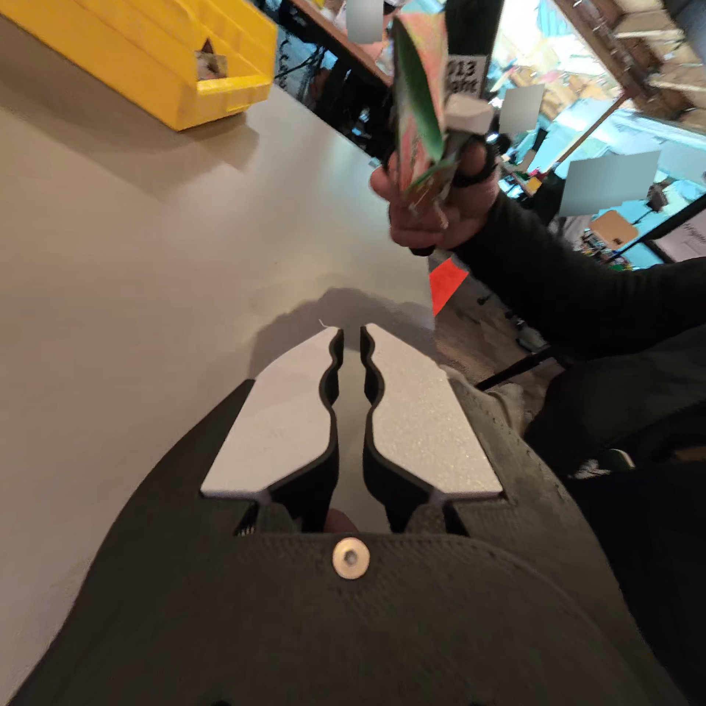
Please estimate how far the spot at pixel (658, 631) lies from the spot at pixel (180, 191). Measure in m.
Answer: 0.479 metres
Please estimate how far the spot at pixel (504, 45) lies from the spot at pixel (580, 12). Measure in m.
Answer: 1.035 metres
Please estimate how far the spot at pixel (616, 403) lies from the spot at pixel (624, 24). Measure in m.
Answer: 7.281 metres
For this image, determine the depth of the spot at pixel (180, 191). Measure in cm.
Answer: 26.5 centimetres
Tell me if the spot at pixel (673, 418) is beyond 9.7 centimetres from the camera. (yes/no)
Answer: Yes
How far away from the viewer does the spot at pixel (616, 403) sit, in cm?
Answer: 27.8 centimetres
